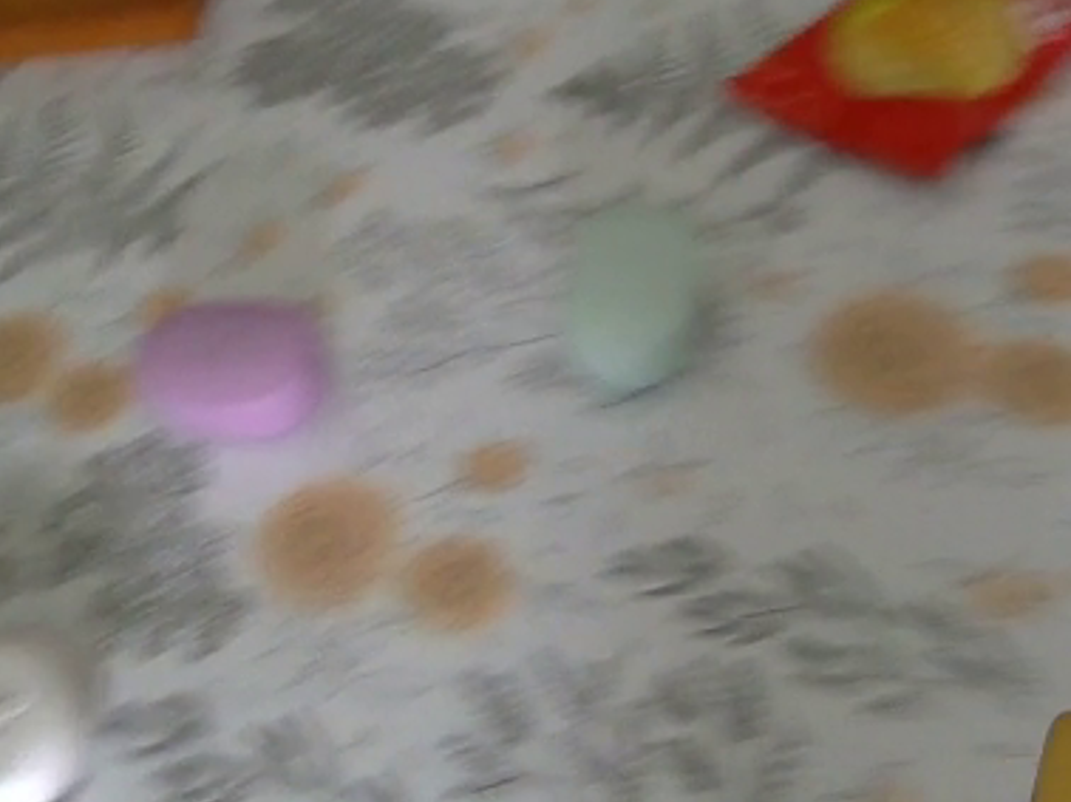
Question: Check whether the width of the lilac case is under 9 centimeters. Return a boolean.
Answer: true

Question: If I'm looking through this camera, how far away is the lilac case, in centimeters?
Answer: 33.1 centimeters

